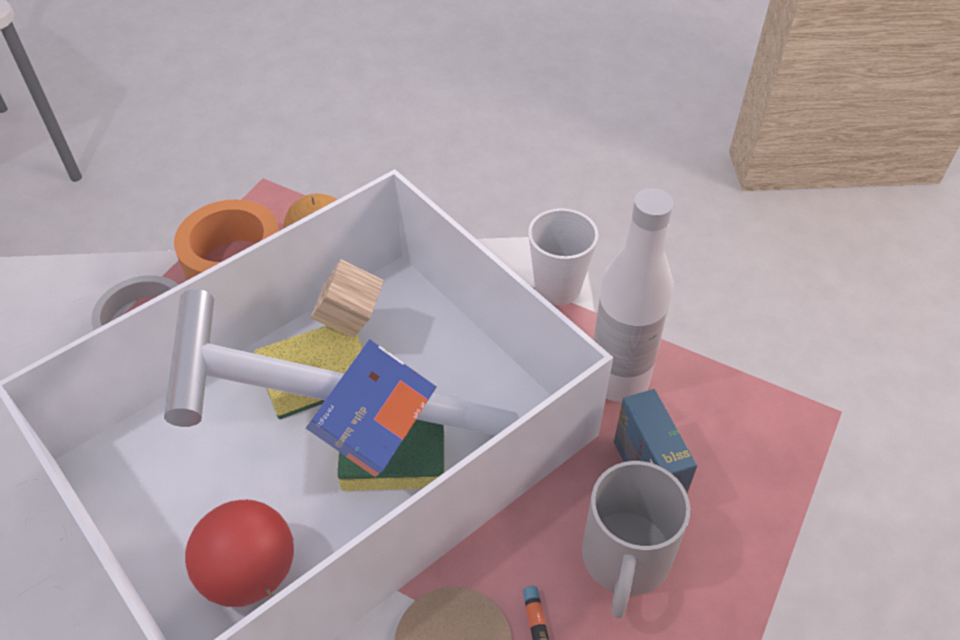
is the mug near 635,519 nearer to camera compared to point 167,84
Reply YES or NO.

YES

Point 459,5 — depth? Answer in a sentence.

The camera is 271.3 cm from point 459,5.

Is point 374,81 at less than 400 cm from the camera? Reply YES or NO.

YES

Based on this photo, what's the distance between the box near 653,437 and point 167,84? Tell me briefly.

Roughly 212.0 cm.

